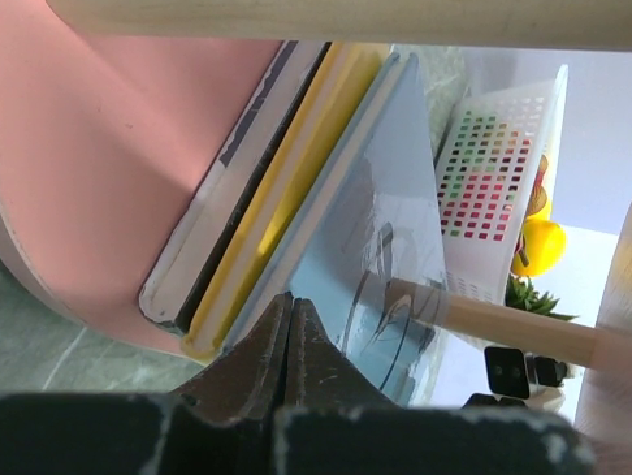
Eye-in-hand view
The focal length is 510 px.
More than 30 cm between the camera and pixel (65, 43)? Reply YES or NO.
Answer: NO
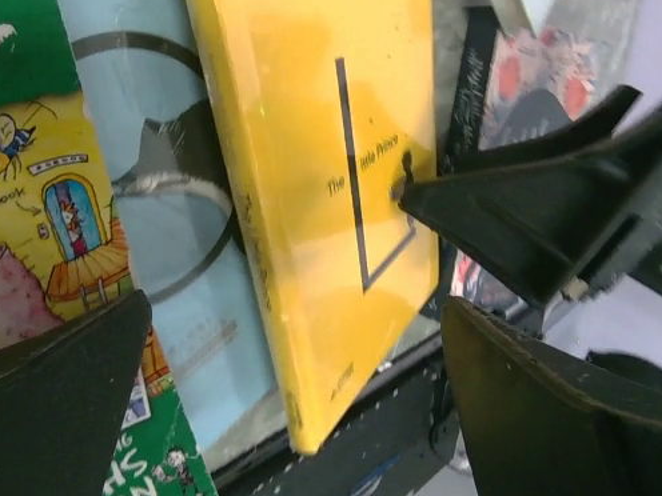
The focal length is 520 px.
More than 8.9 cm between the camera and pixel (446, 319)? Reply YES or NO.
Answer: YES
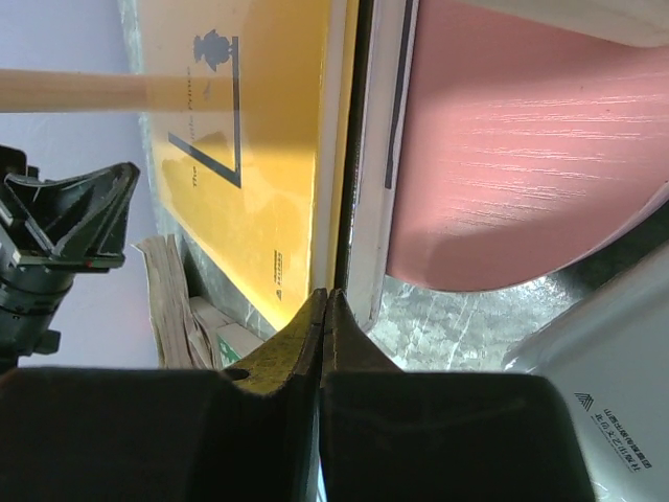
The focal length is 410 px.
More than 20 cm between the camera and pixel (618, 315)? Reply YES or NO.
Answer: NO
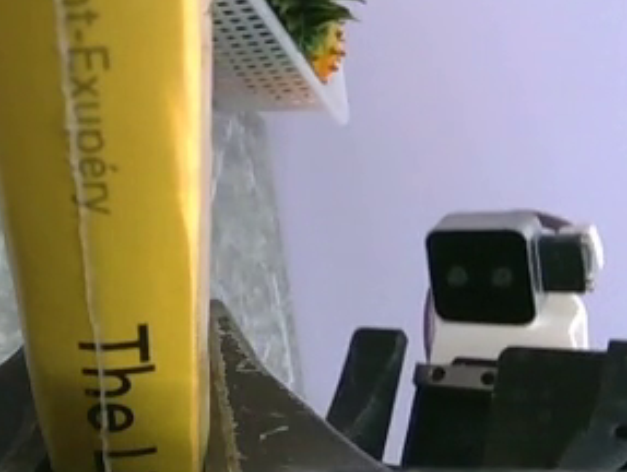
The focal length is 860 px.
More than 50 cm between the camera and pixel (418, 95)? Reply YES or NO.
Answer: YES
